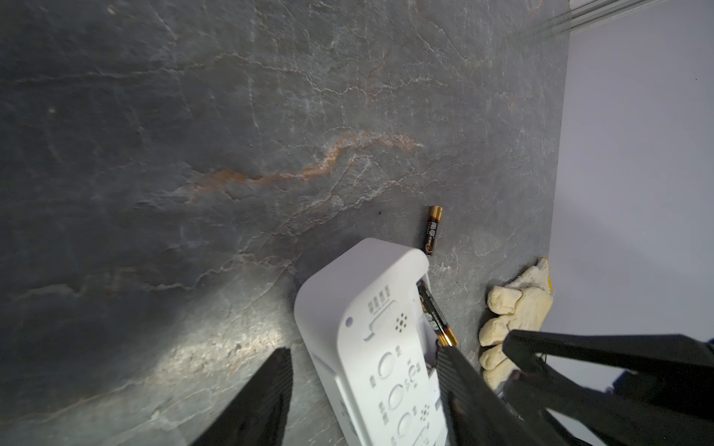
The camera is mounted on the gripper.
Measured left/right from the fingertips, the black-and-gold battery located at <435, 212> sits 68 millimetres to the right.
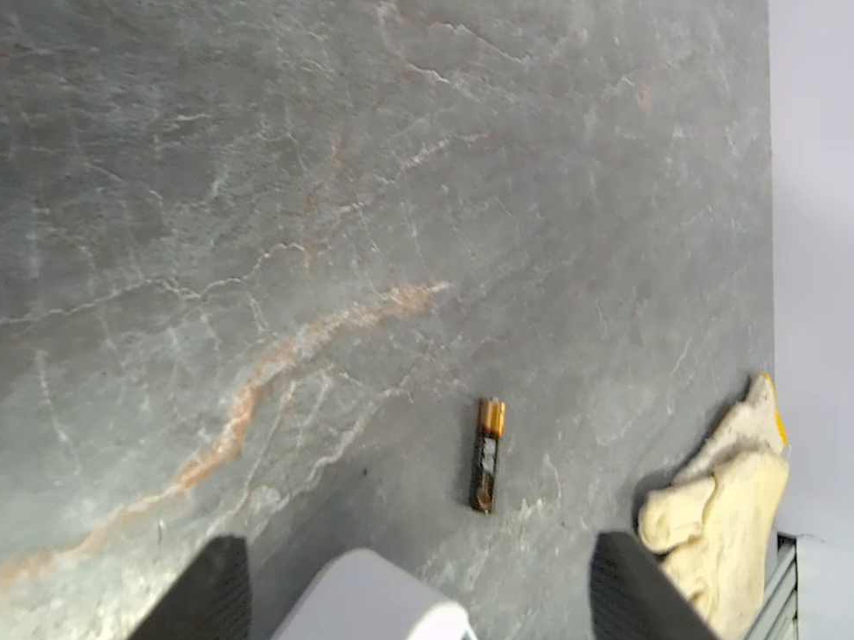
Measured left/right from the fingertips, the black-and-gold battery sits 36 millimetres to the right.
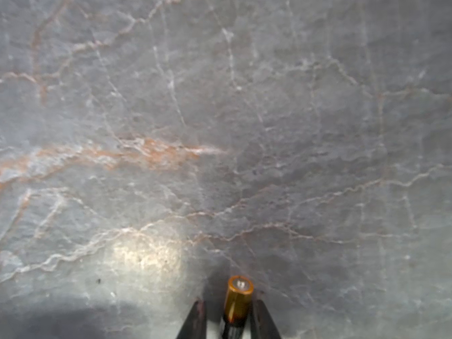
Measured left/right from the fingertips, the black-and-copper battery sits 5 millimetres to the right.
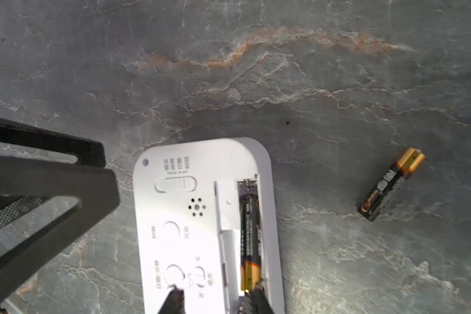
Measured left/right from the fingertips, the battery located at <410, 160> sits 104 millimetres to the right.
